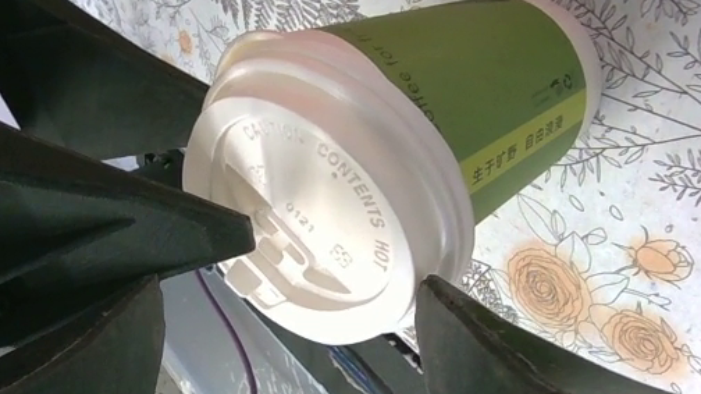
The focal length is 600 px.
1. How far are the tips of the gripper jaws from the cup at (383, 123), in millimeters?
46 millimeters.
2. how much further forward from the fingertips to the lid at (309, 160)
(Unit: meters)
0.019 meters.
